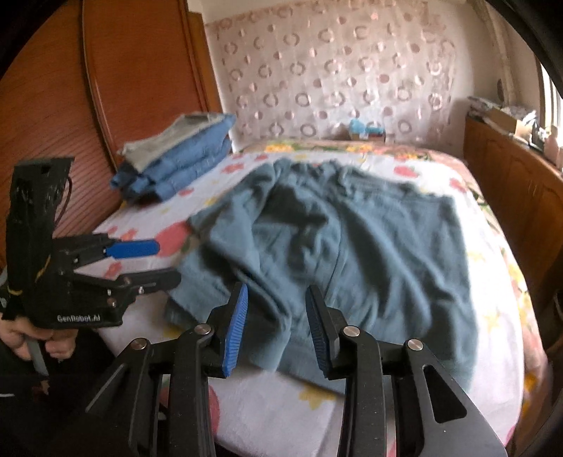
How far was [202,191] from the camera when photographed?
0.375 metres

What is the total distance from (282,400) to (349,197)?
0.233 metres

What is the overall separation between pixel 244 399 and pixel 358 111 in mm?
2101

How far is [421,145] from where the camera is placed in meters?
1.531

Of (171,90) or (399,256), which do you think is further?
(171,90)

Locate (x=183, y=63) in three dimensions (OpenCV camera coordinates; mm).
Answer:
(-542, -1003, 898)

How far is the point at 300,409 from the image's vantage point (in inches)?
3.96

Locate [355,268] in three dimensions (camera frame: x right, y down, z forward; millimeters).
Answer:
(69, 30, 177)

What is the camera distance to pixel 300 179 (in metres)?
0.305

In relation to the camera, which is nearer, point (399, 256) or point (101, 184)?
point (399, 256)

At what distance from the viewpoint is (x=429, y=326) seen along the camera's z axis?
0.374ft

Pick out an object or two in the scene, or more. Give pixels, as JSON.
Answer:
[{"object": "wooden headboard", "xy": [106, 88]}]

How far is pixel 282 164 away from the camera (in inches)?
13.23

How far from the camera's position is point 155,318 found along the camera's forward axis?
17.1 centimetres

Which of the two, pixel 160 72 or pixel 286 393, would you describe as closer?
pixel 286 393

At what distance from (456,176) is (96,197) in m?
1.149

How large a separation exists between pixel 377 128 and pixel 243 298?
6.578 feet

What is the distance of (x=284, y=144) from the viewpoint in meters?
1.390
